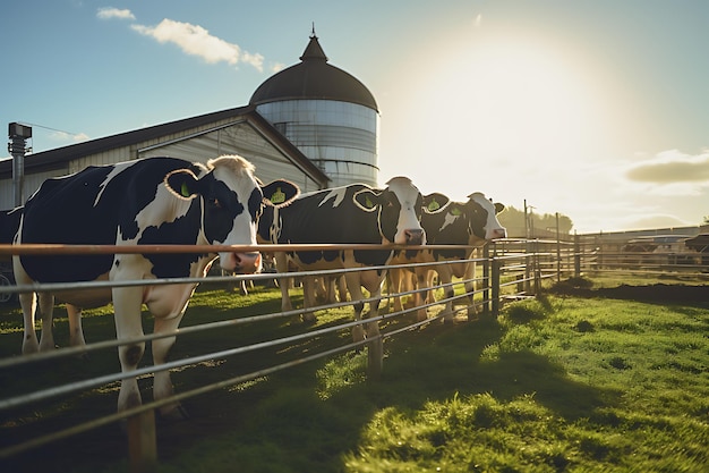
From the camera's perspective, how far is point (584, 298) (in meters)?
10.2

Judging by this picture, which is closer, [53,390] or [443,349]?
[53,390]

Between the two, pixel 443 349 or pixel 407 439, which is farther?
pixel 443 349

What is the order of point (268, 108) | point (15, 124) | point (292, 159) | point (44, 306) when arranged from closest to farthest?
point (44, 306)
point (15, 124)
point (292, 159)
point (268, 108)

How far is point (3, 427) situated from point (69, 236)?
1.48 meters

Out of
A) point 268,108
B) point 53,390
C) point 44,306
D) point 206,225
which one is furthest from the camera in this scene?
point 268,108

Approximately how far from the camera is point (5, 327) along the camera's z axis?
7133mm

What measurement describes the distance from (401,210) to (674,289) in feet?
27.2

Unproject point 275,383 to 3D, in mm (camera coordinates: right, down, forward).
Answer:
(-717, 1340, 4305)

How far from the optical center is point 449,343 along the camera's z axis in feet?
19.2

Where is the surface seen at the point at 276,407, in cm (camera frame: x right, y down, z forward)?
(-55, 122, 337)

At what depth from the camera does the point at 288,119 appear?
2406 cm

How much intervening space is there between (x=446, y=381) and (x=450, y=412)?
2.86ft

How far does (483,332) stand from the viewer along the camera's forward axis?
6.34m

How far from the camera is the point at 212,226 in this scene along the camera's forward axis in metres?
3.46

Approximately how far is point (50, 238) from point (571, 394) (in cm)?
464

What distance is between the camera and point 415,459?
2.77 metres

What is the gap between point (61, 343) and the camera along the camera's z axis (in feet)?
19.9

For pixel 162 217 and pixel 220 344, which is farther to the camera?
pixel 220 344

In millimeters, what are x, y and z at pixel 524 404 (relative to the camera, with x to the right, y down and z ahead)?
(1314, 1292, 3645)

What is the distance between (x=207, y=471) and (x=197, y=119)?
13539 millimetres

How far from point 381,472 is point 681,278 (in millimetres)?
17213

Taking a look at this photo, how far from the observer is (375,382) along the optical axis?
4215 mm
